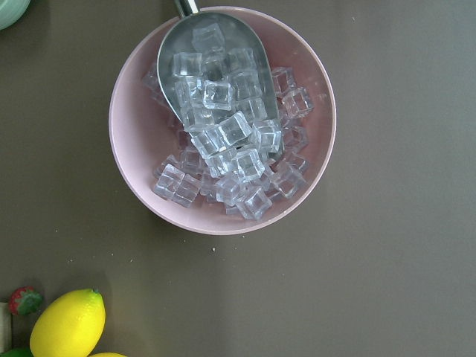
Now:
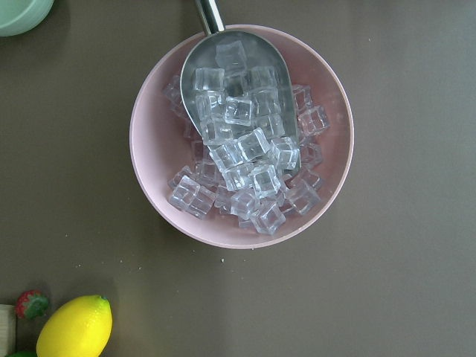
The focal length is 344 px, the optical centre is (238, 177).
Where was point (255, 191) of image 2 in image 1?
[238, 176]
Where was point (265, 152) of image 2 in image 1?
[246, 136]
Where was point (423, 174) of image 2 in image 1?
[413, 153]
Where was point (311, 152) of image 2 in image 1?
[296, 135]
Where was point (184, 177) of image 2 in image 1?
[168, 166]
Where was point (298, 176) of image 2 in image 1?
[284, 160]
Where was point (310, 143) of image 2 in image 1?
[295, 127]
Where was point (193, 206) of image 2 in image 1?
[179, 195]
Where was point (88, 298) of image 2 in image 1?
[79, 292]
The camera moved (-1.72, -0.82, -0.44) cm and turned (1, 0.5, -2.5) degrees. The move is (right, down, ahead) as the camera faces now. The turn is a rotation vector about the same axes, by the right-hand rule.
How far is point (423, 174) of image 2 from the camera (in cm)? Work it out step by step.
Same point in image 1: (413, 153)
Lens distortion: small
Without the rotation = (413, 153) rotated by (-1, -0.5, 2.5) degrees = (410, 167)
Shift in x = 410 - 423 = -13 px
Pixels from centre = 410 - 238 = 172 px
Depth = (focal length * move right - pixels from centre * move ahead) / shift = (344 * (-1.72) - 172 * (-0.44)) / (-13) = (-591.68 - (-75.68)) / (-13) = -516 / (-13) = 39.7 cm
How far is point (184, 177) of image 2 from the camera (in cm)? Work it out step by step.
Same point in image 1: (168, 166)
Lens distortion: small
Without the rotation = (168, 166) rotated by (-1, -0.5, 2.5) degrees = (165, 169)
Shift in x = 165 - 184 = -19 px
Pixels from centre = 165 - 238 = -73 px
Depth = (focal length * move right - pixels from centre * move ahead) / shift = (344 * (-1.72) - (-73) * (-0.44)) / (-19) = (-591.68 - 32.12) / (-19) = -623.8 / (-19) = 32.8 cm
